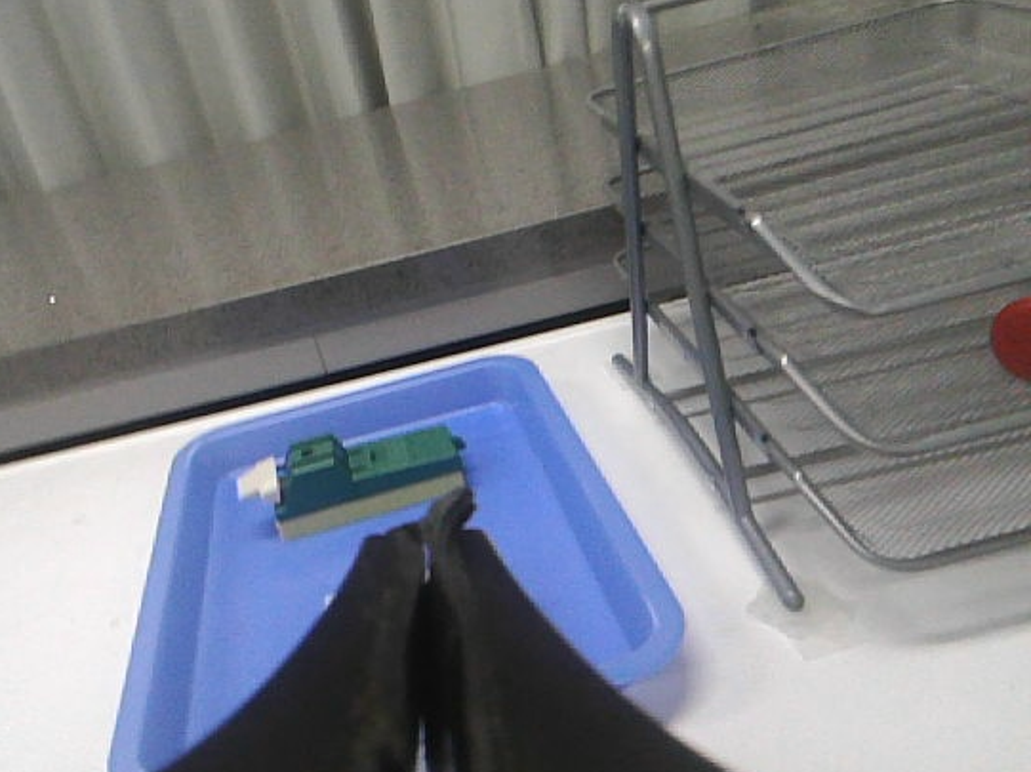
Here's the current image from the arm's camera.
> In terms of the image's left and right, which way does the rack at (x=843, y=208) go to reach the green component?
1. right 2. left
2
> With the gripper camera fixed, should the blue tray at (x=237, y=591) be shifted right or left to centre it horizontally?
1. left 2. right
2
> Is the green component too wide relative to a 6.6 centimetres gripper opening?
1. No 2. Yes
1
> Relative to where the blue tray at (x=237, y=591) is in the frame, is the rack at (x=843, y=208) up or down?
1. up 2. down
1
